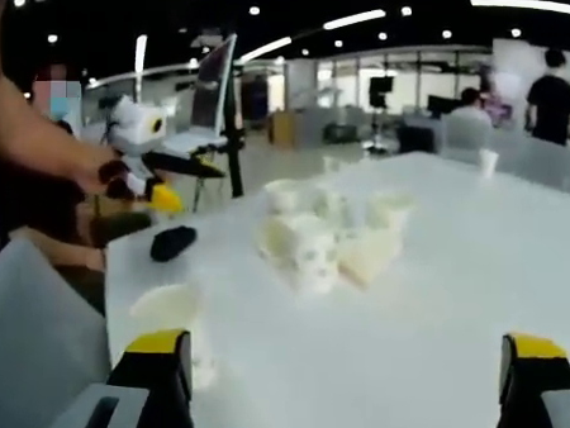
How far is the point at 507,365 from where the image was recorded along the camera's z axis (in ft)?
0.203

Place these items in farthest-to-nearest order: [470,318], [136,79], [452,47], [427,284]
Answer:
[136,79] → [452,47] → [427,284] → [470,318]

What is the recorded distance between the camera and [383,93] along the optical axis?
12.918 ft

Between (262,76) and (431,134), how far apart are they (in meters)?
3.731

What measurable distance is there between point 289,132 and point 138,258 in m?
5.067

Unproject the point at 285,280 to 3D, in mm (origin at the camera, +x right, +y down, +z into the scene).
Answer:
(-1, 88, 350)

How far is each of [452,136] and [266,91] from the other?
448.9cm

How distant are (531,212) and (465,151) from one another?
5.297 feet

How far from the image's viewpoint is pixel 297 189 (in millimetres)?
435

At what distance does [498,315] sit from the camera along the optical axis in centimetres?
21.9

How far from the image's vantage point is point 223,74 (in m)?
0.524

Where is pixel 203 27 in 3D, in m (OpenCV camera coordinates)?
(-1.748, -3.434, 3.972)

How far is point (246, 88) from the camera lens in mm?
5409

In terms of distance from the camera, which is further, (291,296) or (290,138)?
(290,138)

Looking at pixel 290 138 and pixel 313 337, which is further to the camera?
pixel 290 138

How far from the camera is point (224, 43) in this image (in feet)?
1.758

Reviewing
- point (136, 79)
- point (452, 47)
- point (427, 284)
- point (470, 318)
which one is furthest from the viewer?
point (136, 79)

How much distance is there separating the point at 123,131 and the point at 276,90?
5.672 metres

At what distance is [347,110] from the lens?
525.5 cm

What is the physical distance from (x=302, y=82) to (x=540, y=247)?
227.11 inches

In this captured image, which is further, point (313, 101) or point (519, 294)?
point (313, 101)

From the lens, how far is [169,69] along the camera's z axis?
4.926 metres

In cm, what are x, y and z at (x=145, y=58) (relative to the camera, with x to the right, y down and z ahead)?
(-328.1, -329.9, 456.4)
